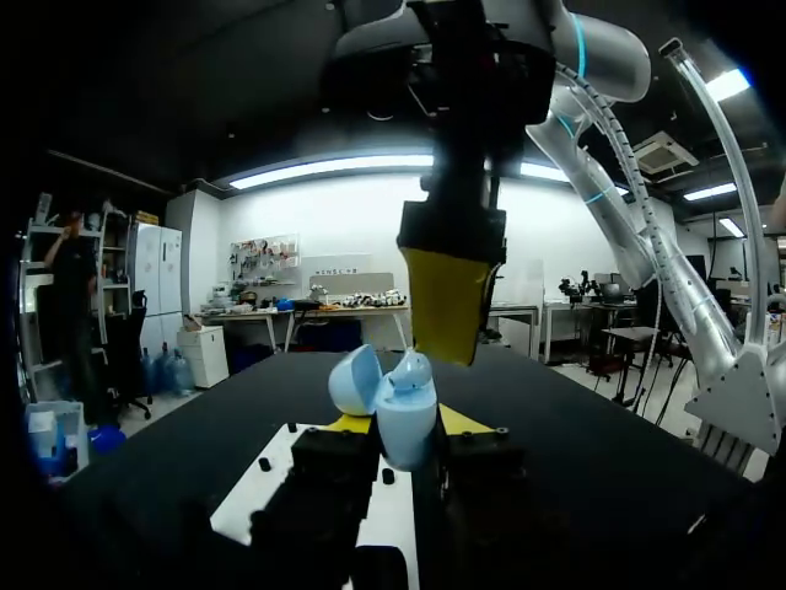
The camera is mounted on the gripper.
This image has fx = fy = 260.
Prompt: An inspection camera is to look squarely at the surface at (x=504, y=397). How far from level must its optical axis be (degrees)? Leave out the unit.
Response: 90

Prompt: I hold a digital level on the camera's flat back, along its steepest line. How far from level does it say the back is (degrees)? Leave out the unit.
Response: 89

